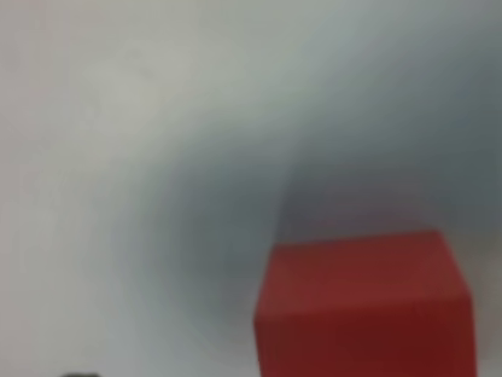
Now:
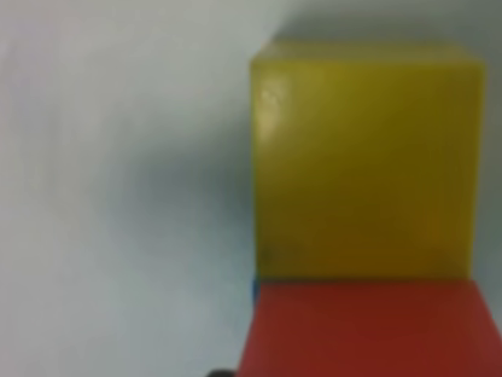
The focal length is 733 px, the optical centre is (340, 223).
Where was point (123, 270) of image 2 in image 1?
out of view
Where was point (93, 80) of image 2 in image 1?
out of view
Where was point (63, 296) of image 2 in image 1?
out of view
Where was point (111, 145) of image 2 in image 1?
out of view
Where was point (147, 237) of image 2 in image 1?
out of view
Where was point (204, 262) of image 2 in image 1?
out of view
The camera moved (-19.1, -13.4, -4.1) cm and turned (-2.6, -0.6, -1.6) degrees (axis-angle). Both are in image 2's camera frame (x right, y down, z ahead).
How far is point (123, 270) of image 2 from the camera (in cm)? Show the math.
Match in image 1: out of view, so can't triangulate
Depth ~ 17.3 cm
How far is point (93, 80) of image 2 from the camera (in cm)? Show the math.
Match in image 1: out of view, so can't triangulate
Depth ~ 16.0 cm
